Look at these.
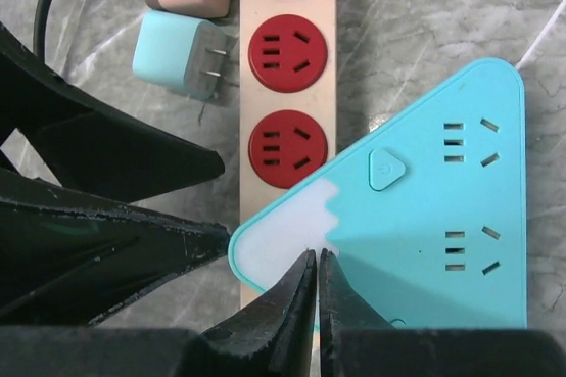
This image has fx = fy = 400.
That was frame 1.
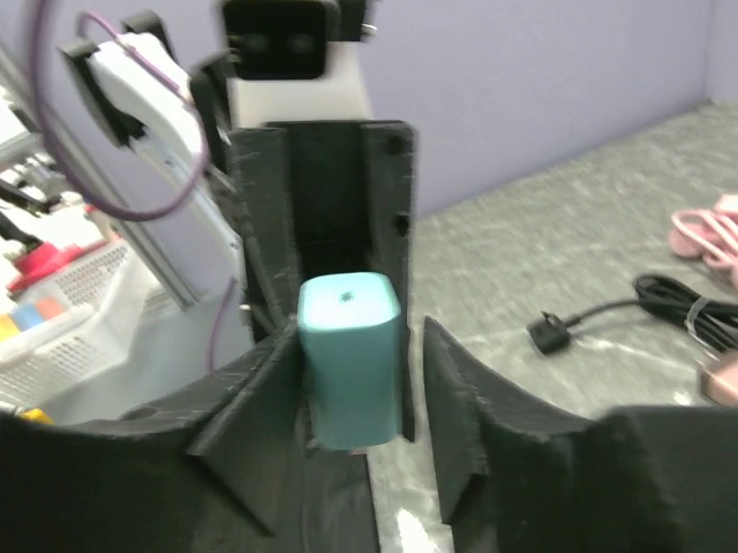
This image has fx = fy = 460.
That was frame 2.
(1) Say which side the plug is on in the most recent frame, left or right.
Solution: Right.
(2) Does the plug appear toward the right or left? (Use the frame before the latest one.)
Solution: Left.
